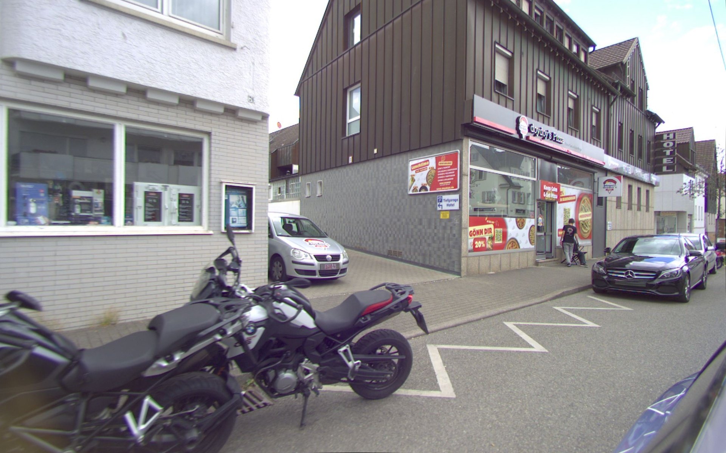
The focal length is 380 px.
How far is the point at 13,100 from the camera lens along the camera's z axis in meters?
4.35

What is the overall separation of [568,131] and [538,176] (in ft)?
10.9

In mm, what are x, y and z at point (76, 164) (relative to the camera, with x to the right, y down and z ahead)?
(-5681, -1133, 7571)

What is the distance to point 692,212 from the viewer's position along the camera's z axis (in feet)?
111

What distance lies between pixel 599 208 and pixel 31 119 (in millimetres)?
20036

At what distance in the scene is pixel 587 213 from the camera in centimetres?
1653

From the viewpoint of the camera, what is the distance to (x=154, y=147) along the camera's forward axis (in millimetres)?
8504

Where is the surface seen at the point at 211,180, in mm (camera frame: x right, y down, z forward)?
(-2276, -619, 5817)

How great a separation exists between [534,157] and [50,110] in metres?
13.3

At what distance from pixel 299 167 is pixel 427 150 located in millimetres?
8778

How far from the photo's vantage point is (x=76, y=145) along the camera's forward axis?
7.57 m

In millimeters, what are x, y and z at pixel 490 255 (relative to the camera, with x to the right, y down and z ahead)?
(3929, 937, 11163)

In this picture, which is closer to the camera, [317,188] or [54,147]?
[54,147]

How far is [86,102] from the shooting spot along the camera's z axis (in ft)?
15.5

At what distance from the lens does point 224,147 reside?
5.91 m

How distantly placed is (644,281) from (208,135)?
30.3 feet

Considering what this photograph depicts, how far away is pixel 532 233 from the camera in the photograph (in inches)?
510

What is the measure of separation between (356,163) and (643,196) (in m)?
19.2

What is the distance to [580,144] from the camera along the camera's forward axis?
14.8 m

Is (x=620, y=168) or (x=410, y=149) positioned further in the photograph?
(x=620, y=168)

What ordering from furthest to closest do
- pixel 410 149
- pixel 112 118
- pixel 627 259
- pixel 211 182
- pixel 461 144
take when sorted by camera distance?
pixel 410 149 → pixel 461 144 → pixel 627 259 → pixel 211 182 → pixel 112 118

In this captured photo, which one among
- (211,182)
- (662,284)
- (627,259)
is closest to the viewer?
(211,182)

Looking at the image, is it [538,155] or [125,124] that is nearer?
[125,124]
